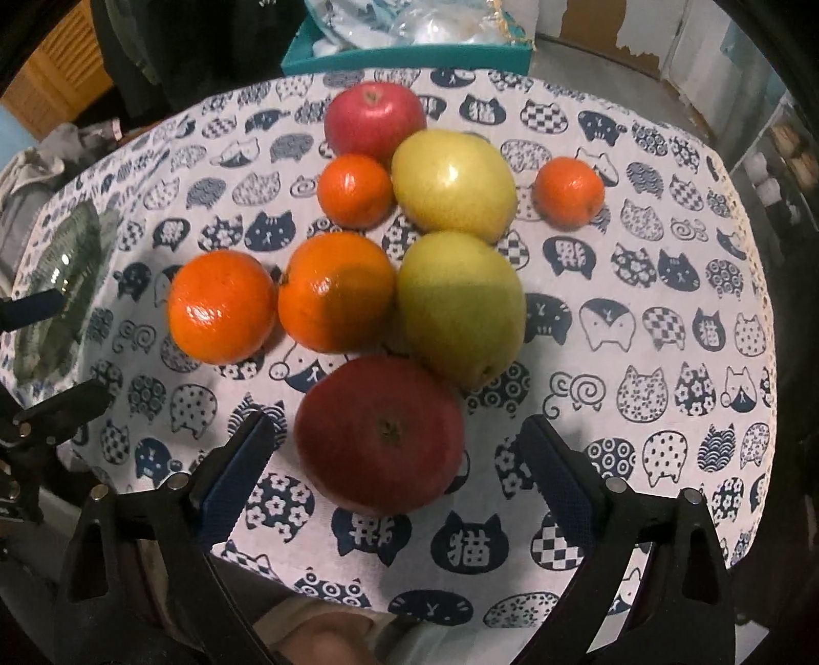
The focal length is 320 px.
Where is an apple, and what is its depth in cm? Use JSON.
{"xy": [371, 116], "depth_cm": 16.4}
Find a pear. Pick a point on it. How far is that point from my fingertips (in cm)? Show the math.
Where the fingertips would meet: pixel (398, 418), depth ≈ 12.9 cm
Pear: pixel (461, 301), depth ≈ 12.3 cm
Ahead = object depth - fingertip depth = 12.3 - 12.9 = -0.6 cm
Right of the fingertips ≈ 2.5 cm
Down from the fingertips ≈ -4.8 cm
Distance = √(ahead² + right² + down²) = √((-0.6)² + 2.5² + (-4.8)²) = 5.4 cm
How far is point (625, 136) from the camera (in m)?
0.179
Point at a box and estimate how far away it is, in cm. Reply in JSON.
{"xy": [328, 63], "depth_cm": 30.2}
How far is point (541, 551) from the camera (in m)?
0.119
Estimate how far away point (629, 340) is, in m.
0.159
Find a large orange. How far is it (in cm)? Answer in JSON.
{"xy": [223, 294], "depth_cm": 14.0}
